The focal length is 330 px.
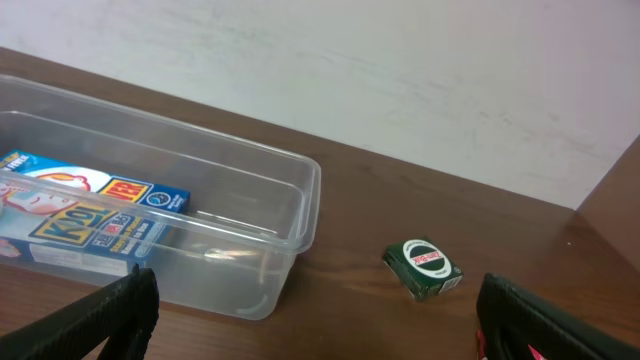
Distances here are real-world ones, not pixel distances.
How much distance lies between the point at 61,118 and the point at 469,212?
0.557 m

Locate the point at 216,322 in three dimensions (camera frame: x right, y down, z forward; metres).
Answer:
(-0.080, 0.115, 0.257)

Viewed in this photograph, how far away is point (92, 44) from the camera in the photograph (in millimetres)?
567

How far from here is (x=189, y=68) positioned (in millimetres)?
575

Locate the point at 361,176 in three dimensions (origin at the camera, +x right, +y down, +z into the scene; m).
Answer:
(0.073, -0.003, 0.533)

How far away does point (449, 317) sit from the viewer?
1.078 feet

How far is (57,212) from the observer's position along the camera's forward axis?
22.3 cm

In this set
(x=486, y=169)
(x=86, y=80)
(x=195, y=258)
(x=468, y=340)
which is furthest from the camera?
(x=486, y=169)

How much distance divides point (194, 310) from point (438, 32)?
20.38 inches

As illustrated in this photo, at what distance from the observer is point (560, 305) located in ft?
1.294

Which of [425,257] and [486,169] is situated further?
[486,169]

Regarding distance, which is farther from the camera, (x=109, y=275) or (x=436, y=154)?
(x=436, y=154)

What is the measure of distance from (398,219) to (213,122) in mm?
342

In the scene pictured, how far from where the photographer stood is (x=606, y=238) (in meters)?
0.589

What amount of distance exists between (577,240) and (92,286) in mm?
695

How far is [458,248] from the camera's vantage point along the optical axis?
43.8cm

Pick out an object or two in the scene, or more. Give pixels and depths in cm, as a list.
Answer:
- small green box (425, 269): 34.2 cm

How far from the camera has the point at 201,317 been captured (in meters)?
0.257
